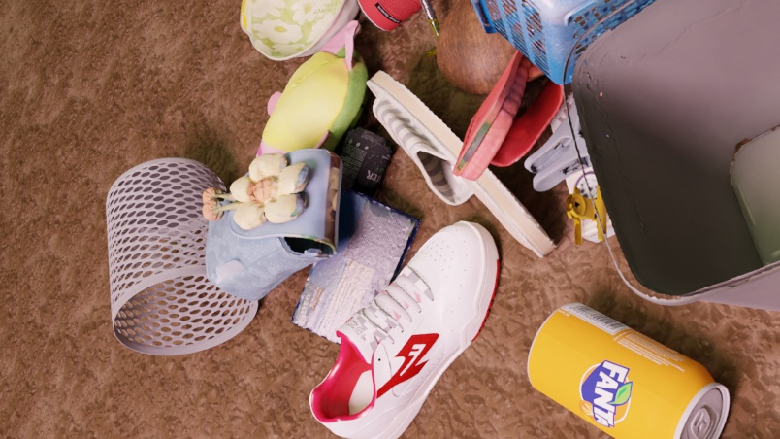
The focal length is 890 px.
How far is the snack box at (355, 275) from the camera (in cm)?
91.2
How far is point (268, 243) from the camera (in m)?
0.841
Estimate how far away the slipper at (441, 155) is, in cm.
84.7
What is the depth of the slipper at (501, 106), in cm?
77.4
